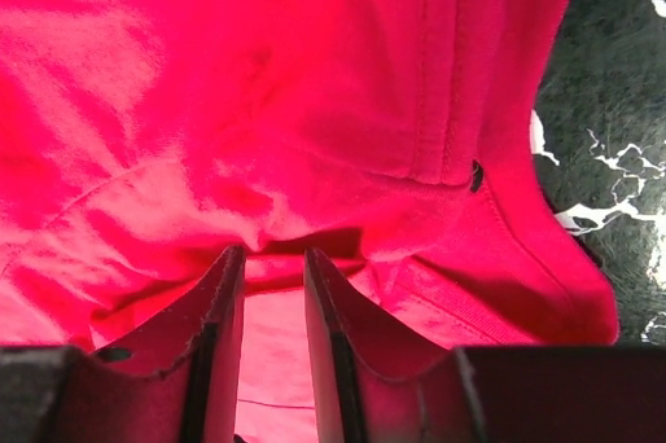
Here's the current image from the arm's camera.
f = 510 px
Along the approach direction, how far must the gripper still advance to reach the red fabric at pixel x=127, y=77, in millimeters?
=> 36 millimeters.
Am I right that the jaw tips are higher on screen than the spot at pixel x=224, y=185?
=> No.
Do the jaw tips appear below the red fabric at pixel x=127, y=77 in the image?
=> Yes.
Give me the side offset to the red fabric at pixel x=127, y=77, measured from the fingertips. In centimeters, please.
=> 4.1 centimeters to the left.
